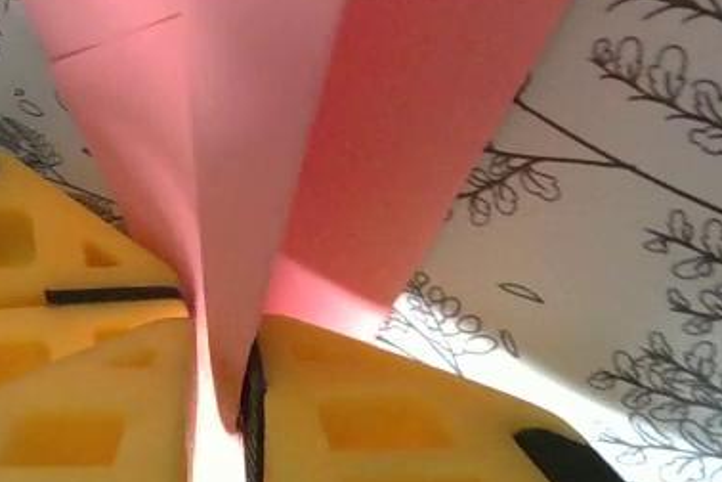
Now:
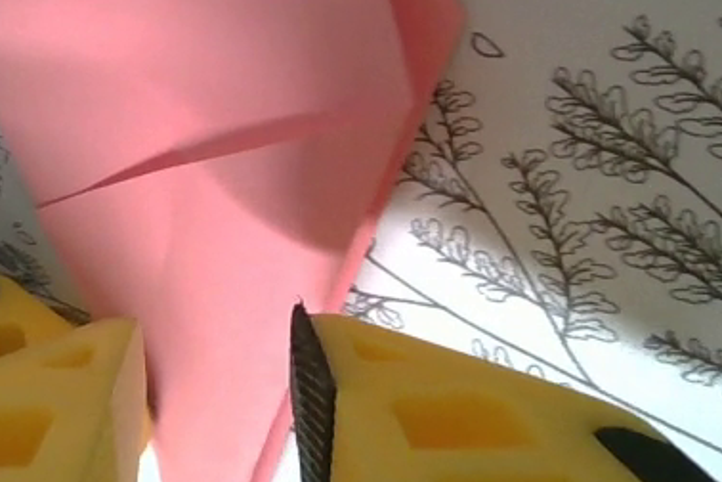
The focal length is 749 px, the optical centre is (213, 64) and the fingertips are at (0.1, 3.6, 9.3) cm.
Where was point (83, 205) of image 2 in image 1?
[101, 61]
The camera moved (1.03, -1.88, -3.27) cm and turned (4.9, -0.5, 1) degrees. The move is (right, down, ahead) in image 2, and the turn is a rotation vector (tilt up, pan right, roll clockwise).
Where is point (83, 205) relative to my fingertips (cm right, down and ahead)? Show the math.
Same point in image 1: (101, 61)
Lens distortion: small
Without the rotation = (101, 61) rotated by (-4.9, 0.5, -1) degrees = (108, 127)
Disparity in y = 127 - 205 = -78 px
Pixels from centre = 127 - 64 = 63 px
Depth = (focal length * move down - pixels from centre * move ahead) / disparity = (749 * (-1.88) - 63 * (-3.27)) / (-78) = (-1408.12 - (-206.01)) / (-78) = -1202.11 / (-78) = 15.4 cm
Right of the camera = (x - centre x) * depth / focal length = (83 - 213) * 15.4 / 749 = -2.7 cm
Down from the camera = (y - centre y) * depth / focal length = (205 - 64) * 15.4 / 749 = 2.9 cm
Offset = (right, down, depth) - fingertips = (-2.7, 2.9, 15.4) - (0.1, 3.6, 9.3) = (-2.8, -0.7, 6.1) cm
Is that point where the fingertips would close? no
